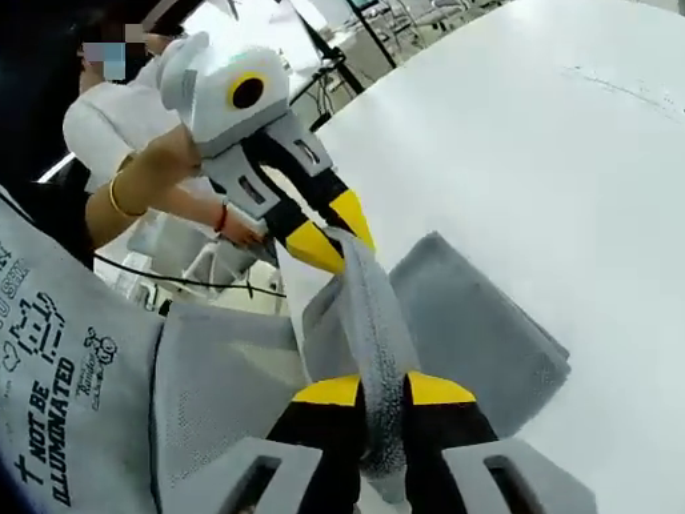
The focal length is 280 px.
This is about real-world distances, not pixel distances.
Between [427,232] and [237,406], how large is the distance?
290mm

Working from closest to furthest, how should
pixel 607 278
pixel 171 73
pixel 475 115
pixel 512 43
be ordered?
pixel 171 73, pixel 607 278, pixel 475 115, pixel 512 43

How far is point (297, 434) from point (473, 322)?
0.191m

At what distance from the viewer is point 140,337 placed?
0.879ft

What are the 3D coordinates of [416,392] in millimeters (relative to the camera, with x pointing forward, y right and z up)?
(90, 25, -49)

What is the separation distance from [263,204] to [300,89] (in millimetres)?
653

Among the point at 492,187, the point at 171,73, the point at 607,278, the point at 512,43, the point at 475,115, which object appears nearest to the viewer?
the point at 171,73

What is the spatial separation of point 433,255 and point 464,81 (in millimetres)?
376

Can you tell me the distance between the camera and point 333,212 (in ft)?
0.634

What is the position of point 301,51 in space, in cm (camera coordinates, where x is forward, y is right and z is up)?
(66.7, -13.9, 60.1)

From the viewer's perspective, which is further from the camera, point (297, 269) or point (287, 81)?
point (297, 269)

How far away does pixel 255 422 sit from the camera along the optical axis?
26.0cm

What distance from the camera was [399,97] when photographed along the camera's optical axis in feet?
1.734

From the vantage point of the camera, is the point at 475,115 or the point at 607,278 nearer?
the point at 607,278

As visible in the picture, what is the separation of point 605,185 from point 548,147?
0.090 metres

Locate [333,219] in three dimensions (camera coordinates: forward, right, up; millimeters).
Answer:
(198, -6, 27)

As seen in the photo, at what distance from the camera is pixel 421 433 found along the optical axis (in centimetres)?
6.6

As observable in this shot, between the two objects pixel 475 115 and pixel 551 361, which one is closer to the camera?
pixel 551 361

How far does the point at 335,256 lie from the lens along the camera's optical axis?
0.185 meters

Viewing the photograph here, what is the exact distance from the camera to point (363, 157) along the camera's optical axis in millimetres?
477

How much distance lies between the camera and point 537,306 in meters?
0.189

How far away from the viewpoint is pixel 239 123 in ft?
0.554

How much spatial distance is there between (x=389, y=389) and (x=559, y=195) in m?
0.253
